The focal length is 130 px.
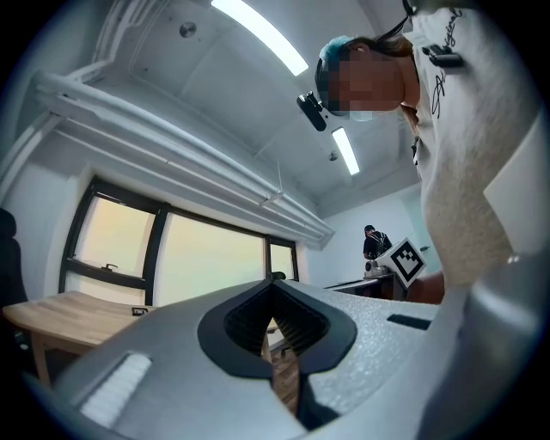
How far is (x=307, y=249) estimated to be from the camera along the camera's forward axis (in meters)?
2.828

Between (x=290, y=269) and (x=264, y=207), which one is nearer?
(x=264, y=207)

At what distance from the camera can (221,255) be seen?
1679 millimetres

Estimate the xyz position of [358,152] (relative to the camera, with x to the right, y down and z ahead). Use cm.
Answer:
(197.0, -148.4, 253.8)

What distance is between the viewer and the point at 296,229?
2.758 m

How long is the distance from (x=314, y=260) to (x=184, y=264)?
265.7cm

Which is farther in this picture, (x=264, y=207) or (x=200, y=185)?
(x=264, y=207)

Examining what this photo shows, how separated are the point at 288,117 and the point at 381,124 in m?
1.954

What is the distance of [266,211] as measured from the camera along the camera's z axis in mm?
2104

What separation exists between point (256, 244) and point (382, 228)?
288.4cm

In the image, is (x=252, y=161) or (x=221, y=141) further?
(x=252, y=161)

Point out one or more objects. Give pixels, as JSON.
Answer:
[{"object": "person", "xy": [375, 246]}]

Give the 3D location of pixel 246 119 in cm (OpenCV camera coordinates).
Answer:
(-47.5, -165.0, 187.9)

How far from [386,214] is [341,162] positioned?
1.660 m

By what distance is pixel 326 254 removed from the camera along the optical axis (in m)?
3.276

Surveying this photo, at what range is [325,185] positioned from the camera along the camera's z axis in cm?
351.1

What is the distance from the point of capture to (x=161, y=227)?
113.4cm

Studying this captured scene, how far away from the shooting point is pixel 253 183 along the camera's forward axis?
1385mm
